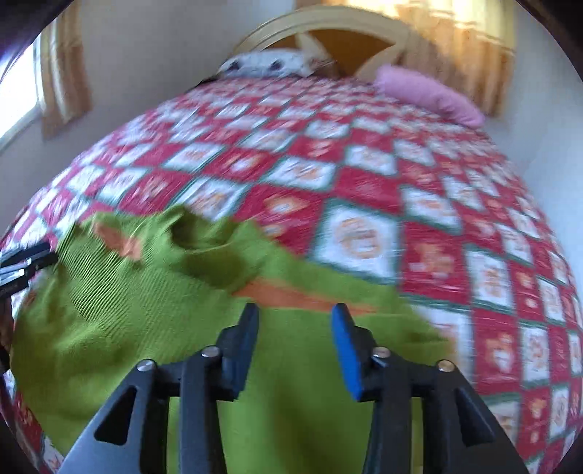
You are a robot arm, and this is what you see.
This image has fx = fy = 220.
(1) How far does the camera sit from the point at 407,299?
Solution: It's 18 centimeters away.
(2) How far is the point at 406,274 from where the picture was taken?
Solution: I'd say 20 centimeters.
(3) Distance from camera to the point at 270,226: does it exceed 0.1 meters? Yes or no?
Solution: Yes
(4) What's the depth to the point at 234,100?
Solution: It's roughly 59 centimeters from the lens.
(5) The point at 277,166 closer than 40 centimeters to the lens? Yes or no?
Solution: Yes
